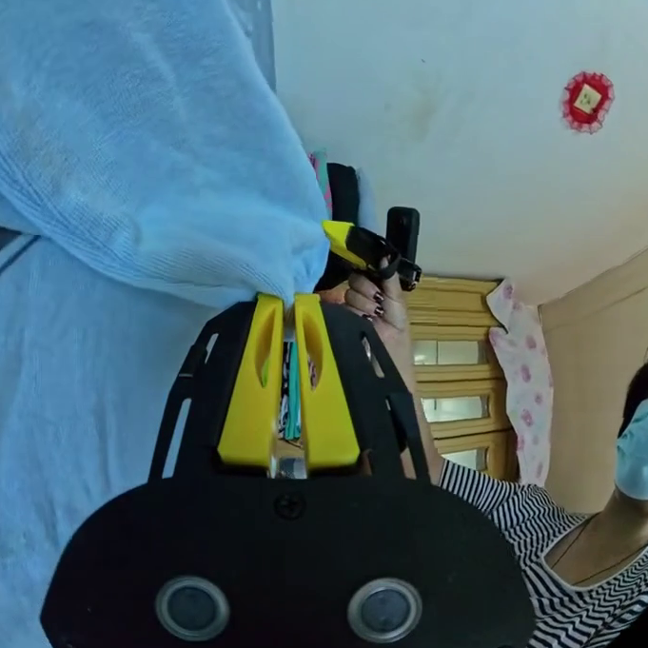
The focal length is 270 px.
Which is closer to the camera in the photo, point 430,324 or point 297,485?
point 297,485

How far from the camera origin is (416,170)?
1134mm

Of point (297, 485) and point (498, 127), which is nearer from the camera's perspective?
point (297, 485)

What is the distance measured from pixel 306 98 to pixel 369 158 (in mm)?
412

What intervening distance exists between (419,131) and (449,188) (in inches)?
16.94

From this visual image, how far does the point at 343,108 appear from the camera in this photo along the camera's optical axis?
0.82 meters

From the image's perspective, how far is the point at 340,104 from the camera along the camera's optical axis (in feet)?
2.61

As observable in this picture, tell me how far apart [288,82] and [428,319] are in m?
1.90

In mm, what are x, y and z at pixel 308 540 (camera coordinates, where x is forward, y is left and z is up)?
(44, 2, -44)

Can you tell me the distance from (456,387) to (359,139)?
192.2cm

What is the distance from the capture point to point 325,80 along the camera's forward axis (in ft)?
2.27

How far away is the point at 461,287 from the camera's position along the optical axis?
2.21 meters

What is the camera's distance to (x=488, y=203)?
1.30 m

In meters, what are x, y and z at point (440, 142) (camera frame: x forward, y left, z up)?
(0.953, -0.534, 0.771)

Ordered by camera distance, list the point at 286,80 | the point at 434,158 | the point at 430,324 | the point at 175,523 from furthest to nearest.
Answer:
the point at 430,324 → the point at 434,158 → the point at 286,80 → the point at 175,523

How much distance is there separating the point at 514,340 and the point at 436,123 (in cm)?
198.2

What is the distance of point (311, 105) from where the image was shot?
0.80 m

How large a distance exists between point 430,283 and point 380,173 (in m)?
1.27

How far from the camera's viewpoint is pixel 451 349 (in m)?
2.15

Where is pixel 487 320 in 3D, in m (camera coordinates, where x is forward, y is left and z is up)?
(2.160, -1.456, 0.014)

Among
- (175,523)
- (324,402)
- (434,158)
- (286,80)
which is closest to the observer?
(175,523)

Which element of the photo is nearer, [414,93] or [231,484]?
[231,484]

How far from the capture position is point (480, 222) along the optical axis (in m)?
1.49
